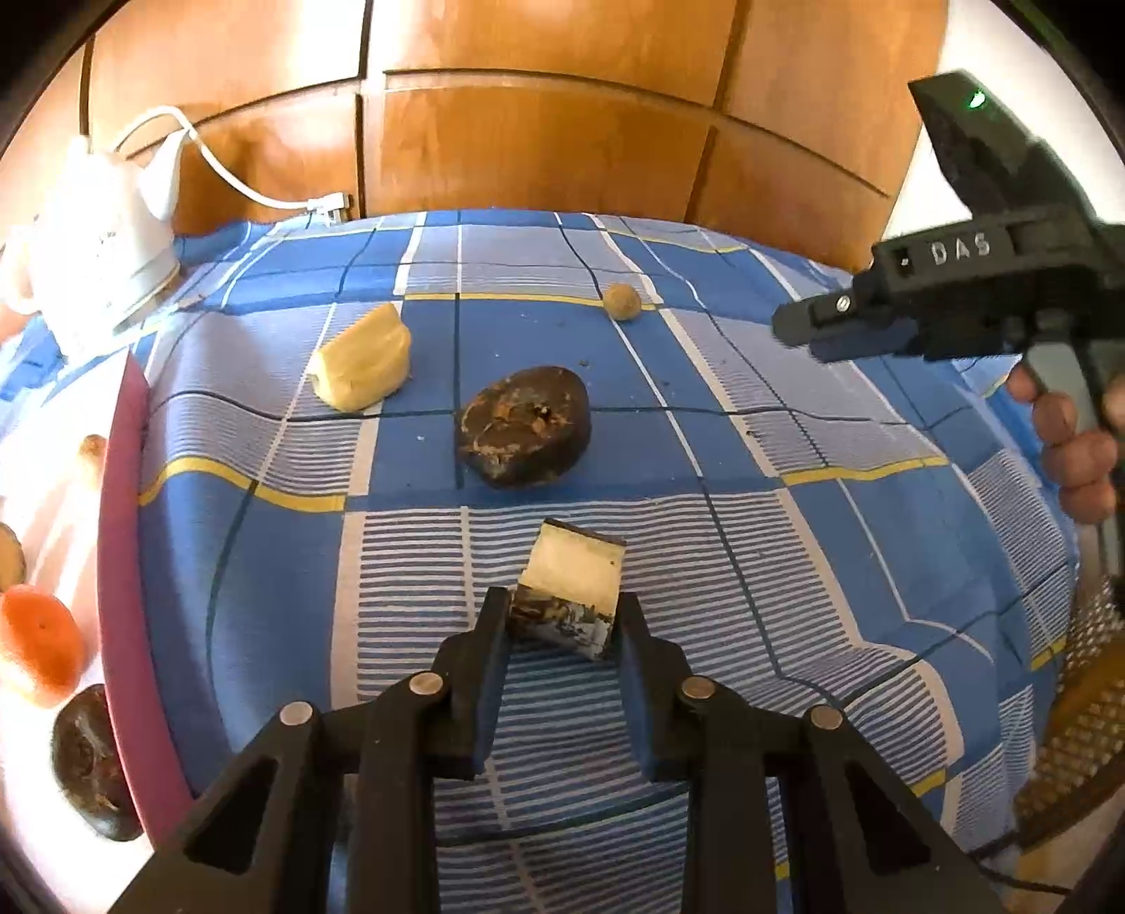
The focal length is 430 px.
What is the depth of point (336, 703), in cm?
9.3
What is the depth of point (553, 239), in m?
0.328
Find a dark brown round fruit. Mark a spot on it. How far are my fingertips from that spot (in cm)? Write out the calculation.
Where the fingertips would meet: pixel (558, 603), depth ≈ 13.1 cm
Dark brown round fruit: pixel (525, 429), depth ≈ 13.9 cm
Forward = object depth − fingertip depth = 13.9 − 13.1 = 0.8 cm
Right of the fingertips ≈ -1.1 cm
Down from the fingertips ≈ -5.4 cm
Total distance = √(forward² + right² + down²) = √(0.8² + (-1.1)² + (-5.4)²) = 5.6 cm
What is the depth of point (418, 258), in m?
0.273
